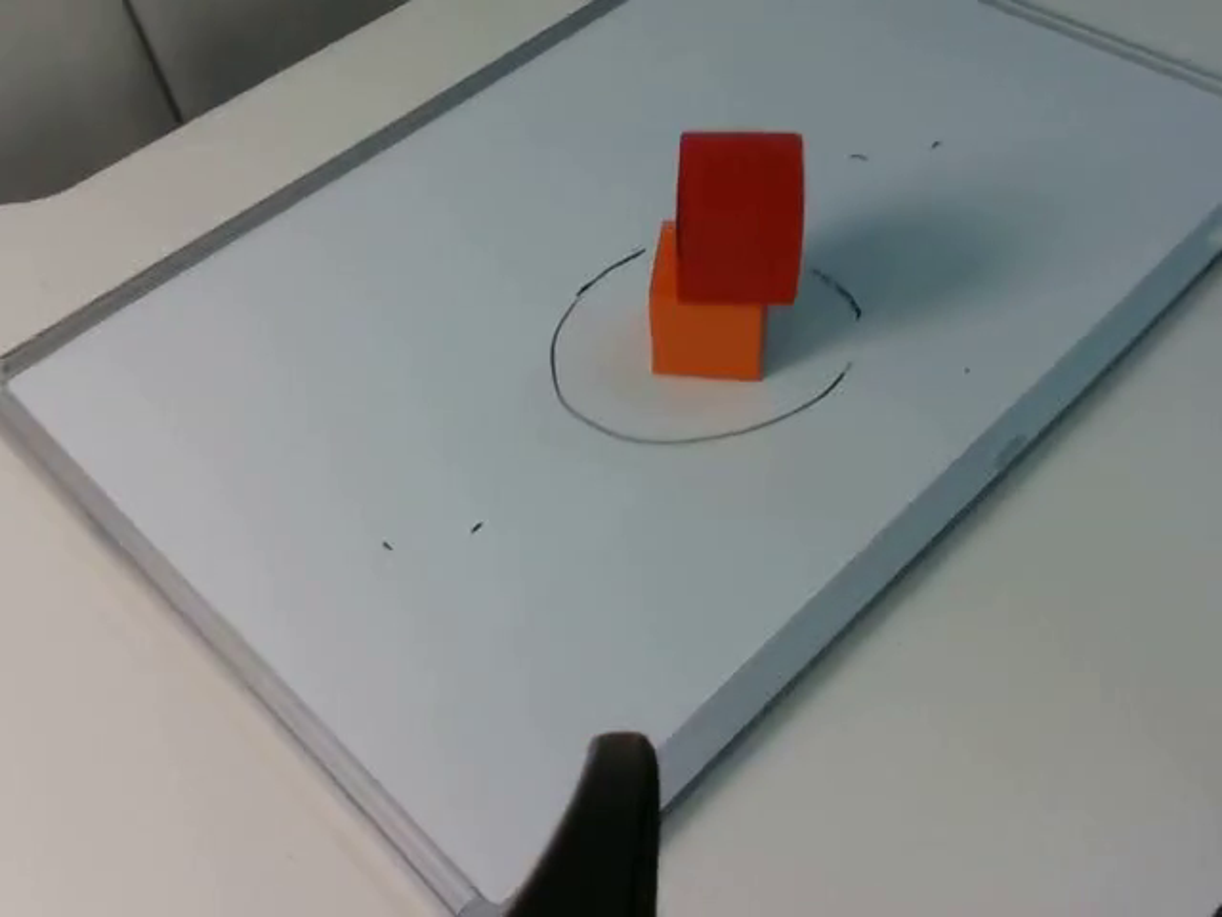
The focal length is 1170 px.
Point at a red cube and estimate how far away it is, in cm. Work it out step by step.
Position in the image: (739, 214)
Edges: (739, 132), (739, 300)
Size in the image = 300 - 132 = 168 px
Physical size ≈ 6.6 cm
Distance = focal length * physical size / size in the image = 1170 * 6.6 / 168 = 46.0 cm
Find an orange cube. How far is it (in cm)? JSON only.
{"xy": [701, 339], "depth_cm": 51.0}
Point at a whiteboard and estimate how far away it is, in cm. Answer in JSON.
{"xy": [461, 581], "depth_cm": 47.4}
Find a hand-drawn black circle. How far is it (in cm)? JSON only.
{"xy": [825, 277], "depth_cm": 56.5}
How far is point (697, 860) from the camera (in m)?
0.404
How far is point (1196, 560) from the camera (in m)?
0.462
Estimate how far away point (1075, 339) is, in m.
0.530
